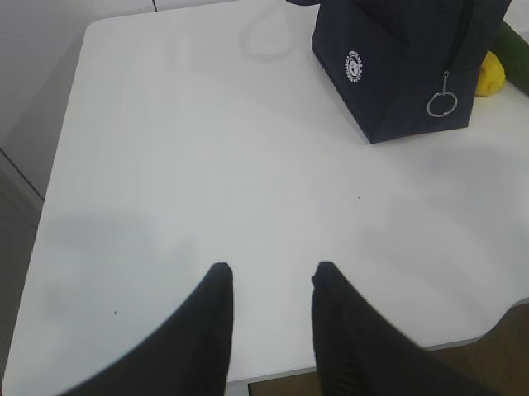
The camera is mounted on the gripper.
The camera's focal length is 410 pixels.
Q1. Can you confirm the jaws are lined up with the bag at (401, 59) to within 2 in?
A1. No

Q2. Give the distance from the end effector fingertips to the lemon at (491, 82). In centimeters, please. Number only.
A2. 41.4

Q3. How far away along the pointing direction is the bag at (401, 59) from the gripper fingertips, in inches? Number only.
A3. 10.6

